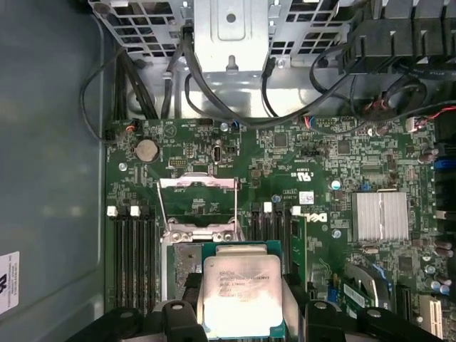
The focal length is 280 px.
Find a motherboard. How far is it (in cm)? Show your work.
Location: (345, 202)
Edges: (106, 226), (436, 229)
Apparent size = sqrt((436 - 106)**2 + (229 - 226)**2) = 330 px
True size ~ 29.9 cm
Depth = focal length * true size / apparent size = 280 * 29.9 / 330 = 25.4 cm
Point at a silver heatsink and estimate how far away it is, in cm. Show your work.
Location: (380, 215)
Edges: (353, 217), (406, 216)
Apparent size = sqrt((406 - 353)**2 + (217 - 216)**2) = 53 px
True size ~ 4.6 cm
Depth = focal length * true size / apparent size = 280 * 4.6 / 53 = 24.3 cm
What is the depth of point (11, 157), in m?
0.15
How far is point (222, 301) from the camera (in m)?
0.15
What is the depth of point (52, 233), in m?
0.19
